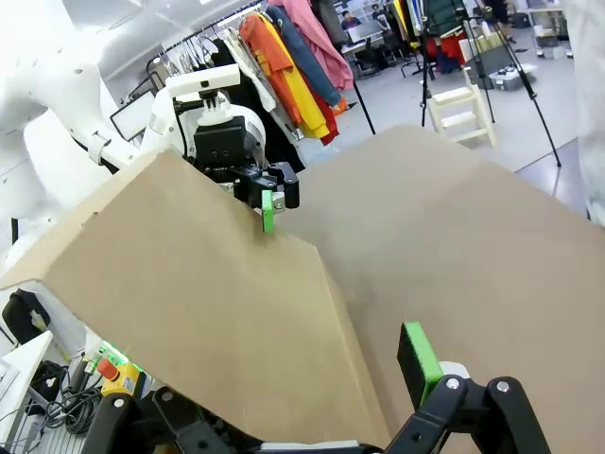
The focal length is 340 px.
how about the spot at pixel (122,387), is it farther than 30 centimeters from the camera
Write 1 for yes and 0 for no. 1
